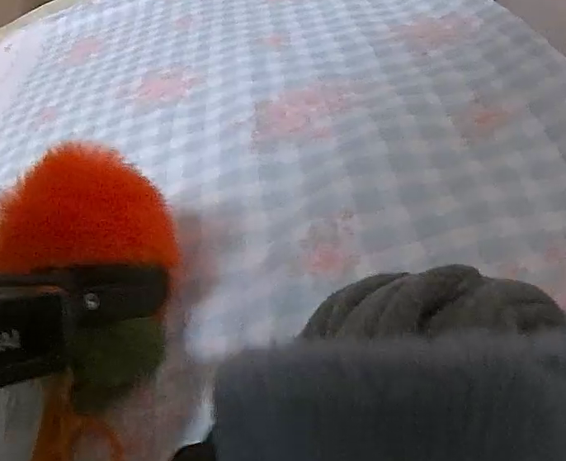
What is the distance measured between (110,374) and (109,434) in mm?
20

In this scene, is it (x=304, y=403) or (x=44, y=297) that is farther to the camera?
(x=44, y=297)

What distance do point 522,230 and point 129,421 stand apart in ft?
0.472

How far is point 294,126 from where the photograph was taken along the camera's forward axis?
23.3 centimetres

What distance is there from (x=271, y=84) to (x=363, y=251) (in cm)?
13.5

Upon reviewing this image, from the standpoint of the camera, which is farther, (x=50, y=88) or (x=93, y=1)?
(x=93, y=1)

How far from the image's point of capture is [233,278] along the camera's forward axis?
176 millimetres

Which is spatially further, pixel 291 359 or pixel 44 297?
pixel 44 297

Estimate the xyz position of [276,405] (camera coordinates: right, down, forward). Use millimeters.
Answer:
(-2, 27, 75)

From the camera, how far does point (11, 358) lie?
109 mm

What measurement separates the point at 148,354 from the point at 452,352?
0.106 metres

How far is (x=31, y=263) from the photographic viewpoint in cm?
14.2

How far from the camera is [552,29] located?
458 mm

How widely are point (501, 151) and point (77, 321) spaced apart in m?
0.164

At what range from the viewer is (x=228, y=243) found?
0.189 meters

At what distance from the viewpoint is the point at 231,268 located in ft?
0.590

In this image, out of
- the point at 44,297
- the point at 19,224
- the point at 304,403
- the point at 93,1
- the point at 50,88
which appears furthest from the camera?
the point at 93,1

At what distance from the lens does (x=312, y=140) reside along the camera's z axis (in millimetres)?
222

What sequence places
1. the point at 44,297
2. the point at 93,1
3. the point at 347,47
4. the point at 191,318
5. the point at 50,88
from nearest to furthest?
the point at 44,297, the point at 191,318, the point at 347,47, the point at 50,88, the point at 93,1

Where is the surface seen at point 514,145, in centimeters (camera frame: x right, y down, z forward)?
(9.2, -3.6, 18.7)

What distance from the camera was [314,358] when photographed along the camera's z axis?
0.075m

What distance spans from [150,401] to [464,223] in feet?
0.394

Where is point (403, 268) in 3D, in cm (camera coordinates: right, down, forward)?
(3.9, 1.2, 16.0)
